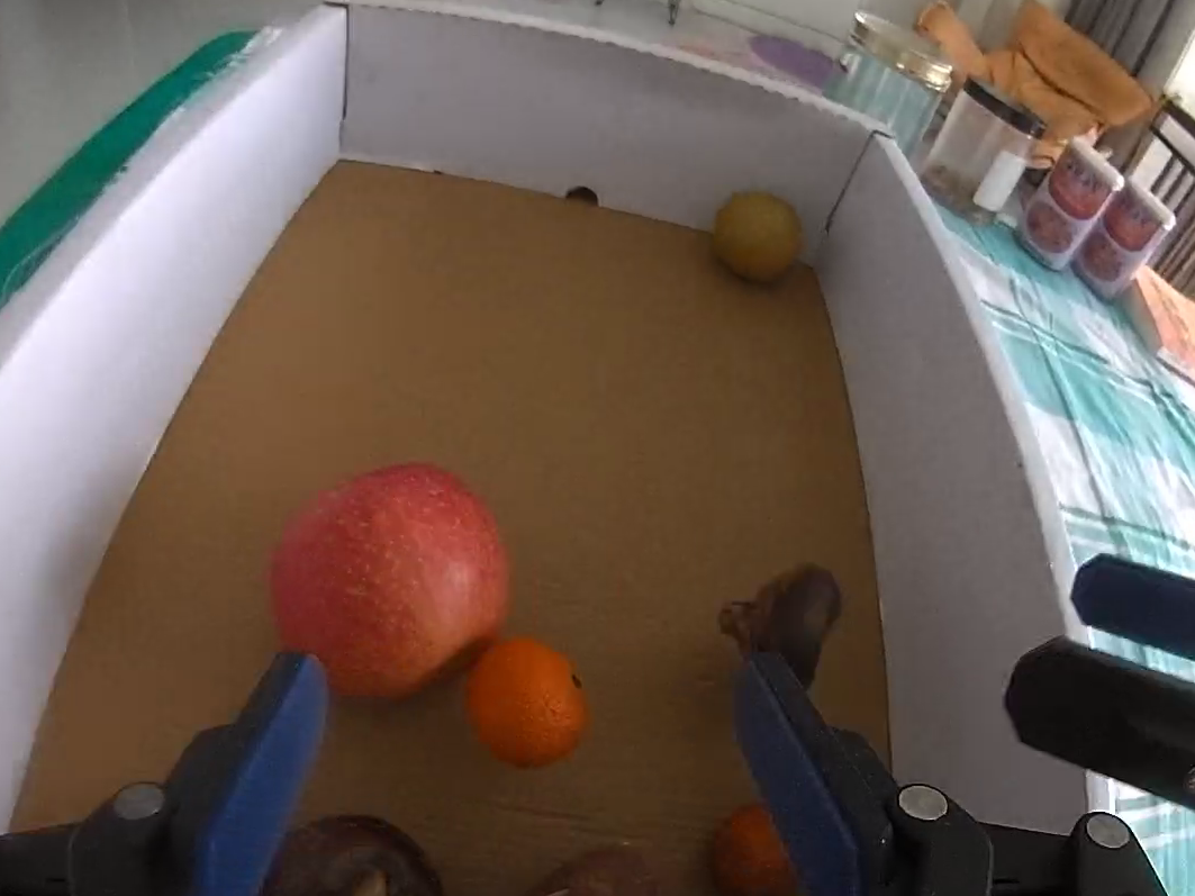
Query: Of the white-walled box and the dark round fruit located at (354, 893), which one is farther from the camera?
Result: The farther one is the white-walled box.
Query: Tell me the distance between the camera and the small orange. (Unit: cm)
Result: Close to 16.3 cm.
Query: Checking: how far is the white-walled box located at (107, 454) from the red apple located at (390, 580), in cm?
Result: Estimated: 11.5 cm.
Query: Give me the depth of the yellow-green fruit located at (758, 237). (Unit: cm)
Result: The yellow-green fruit located at (758, 237) sits about 32.3 cm away.
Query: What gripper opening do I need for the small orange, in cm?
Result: 3.0 cm
